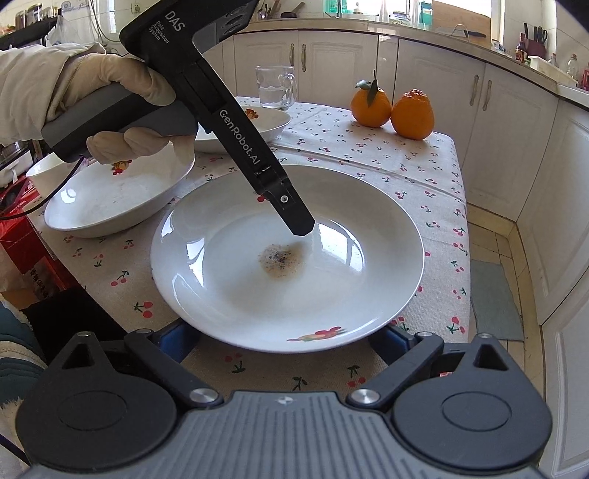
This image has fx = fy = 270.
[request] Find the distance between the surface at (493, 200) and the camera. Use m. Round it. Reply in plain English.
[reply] The distance from the camera to the surface at (493, 200) is 1.02 m.
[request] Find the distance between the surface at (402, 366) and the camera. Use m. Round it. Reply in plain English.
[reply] The distance from the camera to the surface at (402, 366) is 0.07 m.
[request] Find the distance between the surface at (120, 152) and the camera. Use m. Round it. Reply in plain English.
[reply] The distance from the camera to the surface at (120, 152) is 0.14 m.
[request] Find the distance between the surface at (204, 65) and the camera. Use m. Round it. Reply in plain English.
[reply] The distance from the camera to the surface at (204, 65) is 0.11 m.
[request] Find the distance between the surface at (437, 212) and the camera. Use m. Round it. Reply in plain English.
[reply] The distance from the camera to the surface at (437, 212) is 0.26 m.
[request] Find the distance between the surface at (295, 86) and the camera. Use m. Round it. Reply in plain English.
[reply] The distance from the camera to the surface at (295, 86) is 0.49 m.
